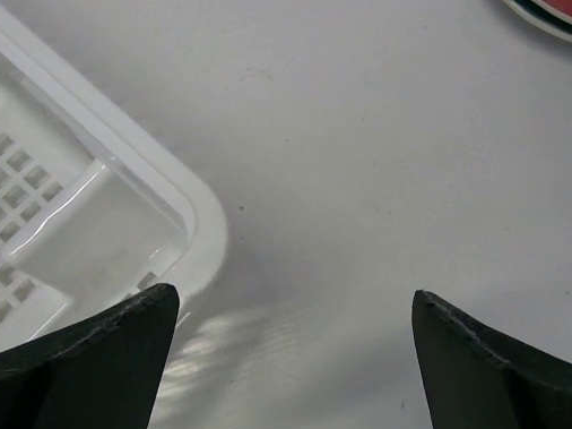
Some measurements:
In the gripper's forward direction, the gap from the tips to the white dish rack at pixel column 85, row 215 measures 7.5 centimetres.
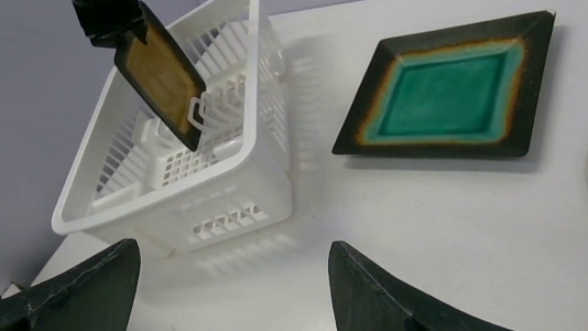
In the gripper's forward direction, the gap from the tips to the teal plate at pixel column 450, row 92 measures 33.0 centimetres.
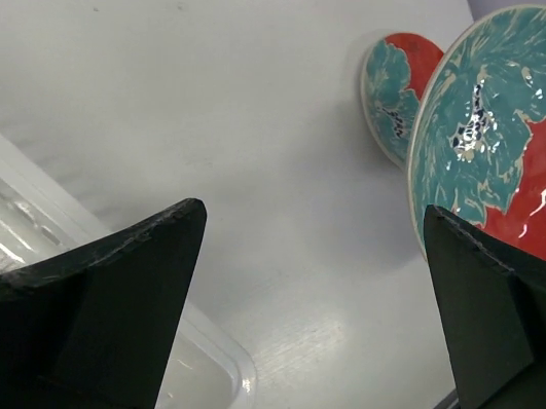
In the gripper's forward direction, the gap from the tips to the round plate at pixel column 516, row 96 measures 15.3 centimetres.
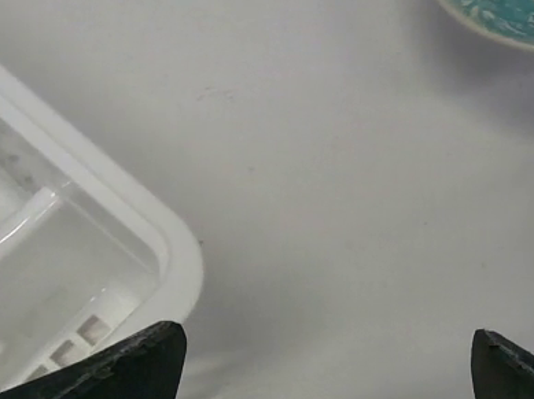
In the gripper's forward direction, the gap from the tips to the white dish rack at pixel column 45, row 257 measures 9.0 centimetres.
